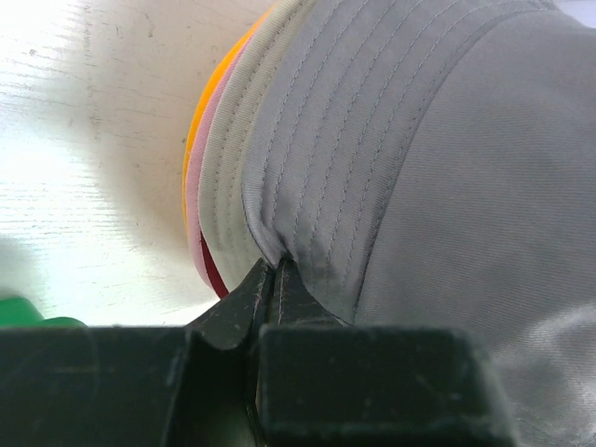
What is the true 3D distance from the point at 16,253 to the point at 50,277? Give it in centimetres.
2.3 centimeters
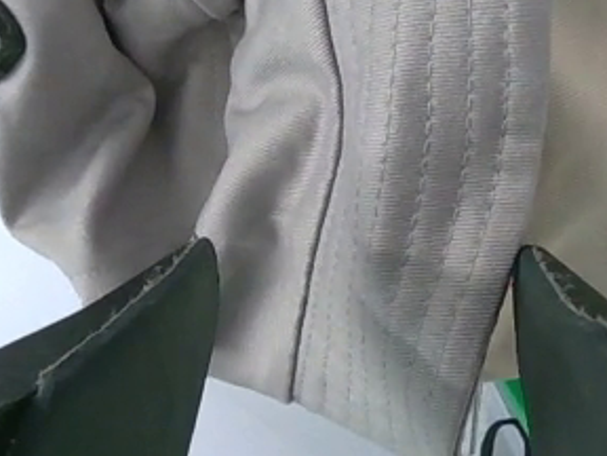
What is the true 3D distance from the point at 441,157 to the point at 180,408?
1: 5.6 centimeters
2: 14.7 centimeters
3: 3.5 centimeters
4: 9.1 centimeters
1
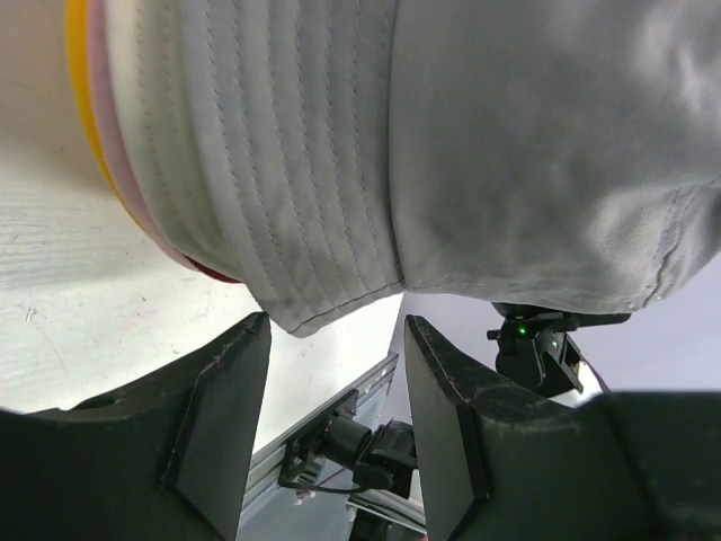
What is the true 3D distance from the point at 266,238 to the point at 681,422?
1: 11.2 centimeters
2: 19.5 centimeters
1
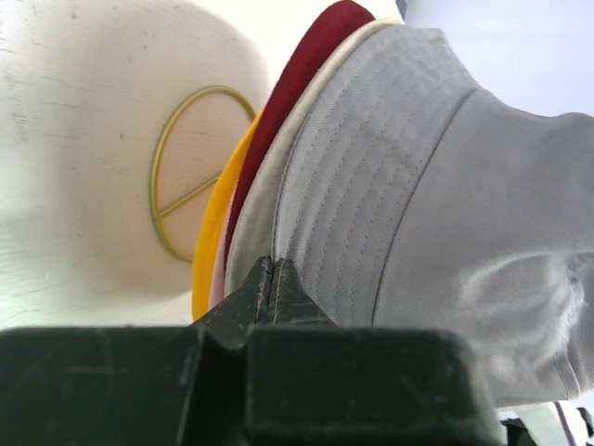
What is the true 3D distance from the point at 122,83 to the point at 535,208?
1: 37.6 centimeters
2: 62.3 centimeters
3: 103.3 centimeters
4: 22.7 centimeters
4
